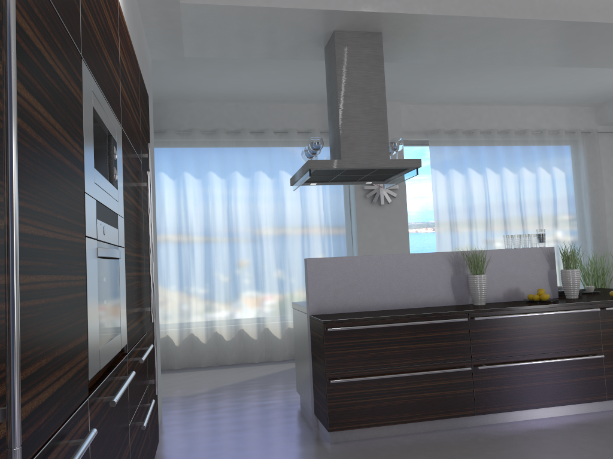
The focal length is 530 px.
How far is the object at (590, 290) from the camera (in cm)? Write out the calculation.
Edges: (580, 289), (600, 289)
Actual size ≈ 19.0 cm
Size in pixels = 600 - 580 = 20 px
Distance = focal length * actual size / size in pixels = 530 * 19.0 / 20 = 503.5 cm
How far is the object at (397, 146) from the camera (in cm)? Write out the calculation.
Edges: (391, 140), (391, 158)
Actual size ≈ 16.3 cm
Size in pixels = 158 - 140 = 18 px
Distance = focal length * actual size / size in pixels = 530 * 16.3 / 18 = 479.9 cm
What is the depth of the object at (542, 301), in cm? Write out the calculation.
Edges: (522, 300), (559, 300)
Actual size ≈ 29.6 cm
Size in pixels = 559 - 522 = 37 px
Distance = focal length * actual size / size in pixels = 530 * 29.6 / 37 = 424.0 cm
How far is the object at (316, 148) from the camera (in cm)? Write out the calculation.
Edges: (316, 136), (316, 158)
Actual size ≈ 18.9 cm
Size in pixels = 158 - 136 = 22 px
Distance = focal length * actual size / size in pixels = 530 * 18.9 / 22 = 455.3 cm
